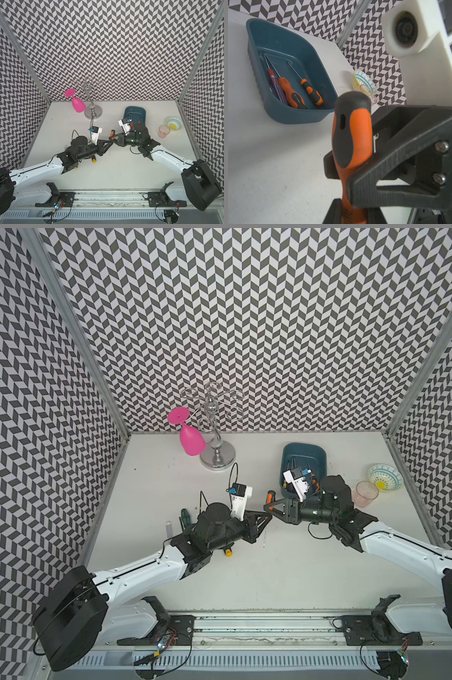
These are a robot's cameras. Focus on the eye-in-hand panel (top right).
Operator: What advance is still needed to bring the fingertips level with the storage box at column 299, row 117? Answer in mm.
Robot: Approx. 202 millimeters.
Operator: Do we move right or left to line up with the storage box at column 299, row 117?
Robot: Left!
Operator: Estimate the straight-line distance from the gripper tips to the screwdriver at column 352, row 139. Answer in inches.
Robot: That's about 1.5 inches.
